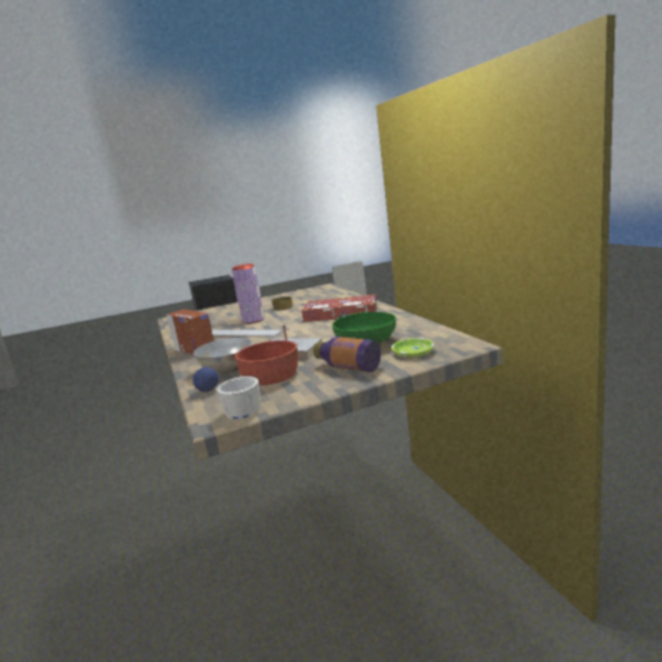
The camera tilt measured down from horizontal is 17°.
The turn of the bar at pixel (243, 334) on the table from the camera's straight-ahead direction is 64°.
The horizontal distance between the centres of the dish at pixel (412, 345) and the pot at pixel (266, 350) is 0.244 m.
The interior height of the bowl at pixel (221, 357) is 0.033 m.
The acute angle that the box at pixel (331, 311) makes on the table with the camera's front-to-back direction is 80°.
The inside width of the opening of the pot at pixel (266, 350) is 0.094 m.
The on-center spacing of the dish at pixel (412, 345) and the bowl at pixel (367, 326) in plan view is 0.114 m.
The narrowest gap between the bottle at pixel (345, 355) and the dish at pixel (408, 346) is 0.035 m.
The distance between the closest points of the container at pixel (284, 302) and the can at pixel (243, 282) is 0.060 m.
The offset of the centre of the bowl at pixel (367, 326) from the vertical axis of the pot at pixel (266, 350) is 0.196 m.
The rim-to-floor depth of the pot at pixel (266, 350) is 0.037 m.
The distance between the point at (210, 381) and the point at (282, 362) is 0.114 m.
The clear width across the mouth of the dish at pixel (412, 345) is 0.066 m.
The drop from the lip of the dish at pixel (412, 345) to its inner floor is 0.011 m.
